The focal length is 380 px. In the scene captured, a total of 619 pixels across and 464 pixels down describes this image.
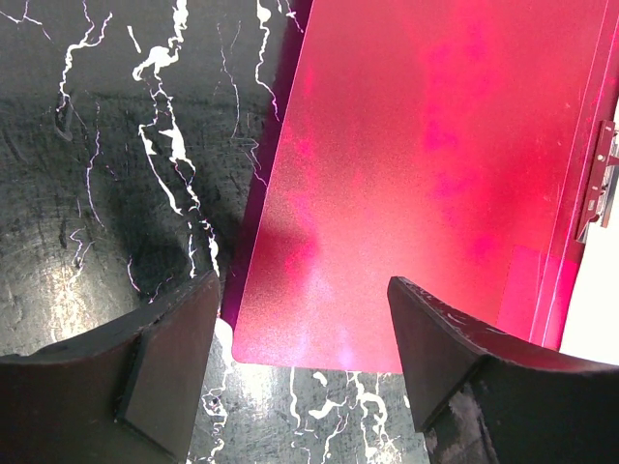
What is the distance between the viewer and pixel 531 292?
28.4cm

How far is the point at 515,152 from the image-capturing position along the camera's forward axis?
0.263 meters

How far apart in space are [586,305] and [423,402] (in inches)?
11.18

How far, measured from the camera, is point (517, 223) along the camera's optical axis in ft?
0.885

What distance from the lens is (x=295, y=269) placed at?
0.206 meters

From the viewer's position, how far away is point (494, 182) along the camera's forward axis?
0.257m

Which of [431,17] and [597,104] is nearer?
[431,17]

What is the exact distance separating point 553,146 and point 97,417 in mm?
320

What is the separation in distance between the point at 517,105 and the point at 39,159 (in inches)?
11.16

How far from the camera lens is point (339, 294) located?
0.715 ft

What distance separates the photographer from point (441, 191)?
240 mm

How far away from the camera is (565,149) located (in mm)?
283

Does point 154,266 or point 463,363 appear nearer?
point 463,363

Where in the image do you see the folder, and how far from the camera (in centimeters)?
[426, 164], 23.3 centimeters

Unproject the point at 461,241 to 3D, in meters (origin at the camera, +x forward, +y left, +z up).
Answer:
(0.250, -0.100, -0.004)

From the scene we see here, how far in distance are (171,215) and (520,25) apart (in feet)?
0.848

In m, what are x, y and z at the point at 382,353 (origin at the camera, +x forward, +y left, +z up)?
(0.234, -0.044, -0.073)

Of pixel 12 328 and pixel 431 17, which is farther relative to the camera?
pixel 431 17

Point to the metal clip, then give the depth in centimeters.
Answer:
(600,179), 29.6 centimeters
